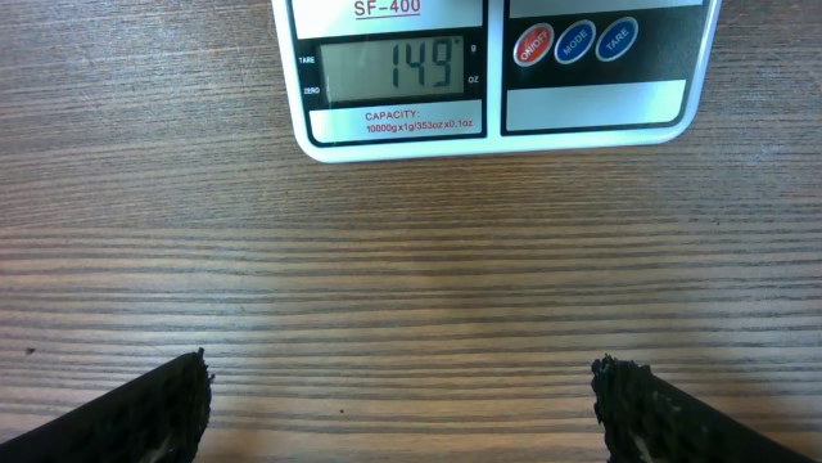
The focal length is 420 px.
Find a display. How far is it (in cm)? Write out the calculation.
Location: (401, 68)
Edge pixels: (324, 73), (462, 64)
Size in the image = √((462 − 324)² + (73 − 64)²) = 138 px
Physical size ≈ 5.0 cm
Distance = focal length × physical size / size in the image = 420 × 5.0 / 138 = 15.2 cm
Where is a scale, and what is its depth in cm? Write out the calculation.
Location: (427, 77)
Edge pixels: (285, 81), (703, 81)
Size in the image = 703 − 285 = 418 px
Physical size ≈ 15.3 cm
Distance = focal length × physical size / size in the image = 420 × 15.3 / 418 = 15.4 cm
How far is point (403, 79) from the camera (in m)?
0.151
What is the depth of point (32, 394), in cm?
22.2
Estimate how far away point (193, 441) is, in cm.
8.9
